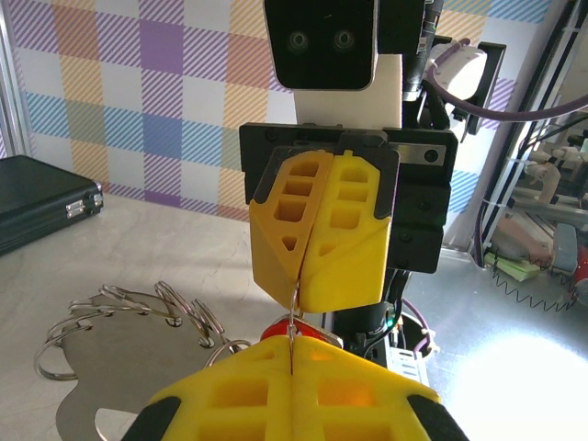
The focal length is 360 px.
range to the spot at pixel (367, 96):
0.167m
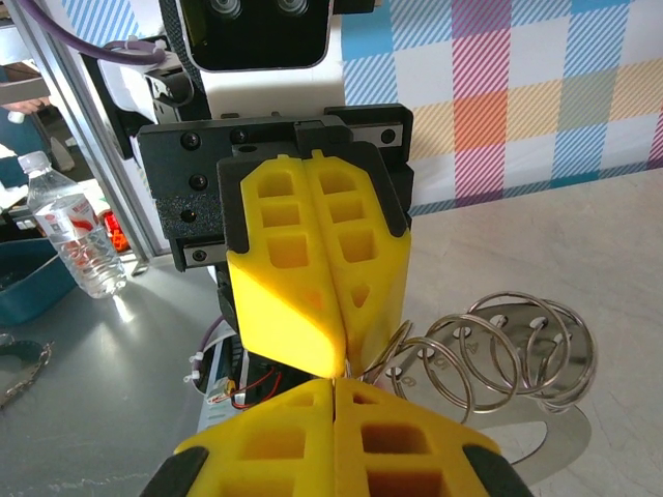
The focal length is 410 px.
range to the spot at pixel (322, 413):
0.074m
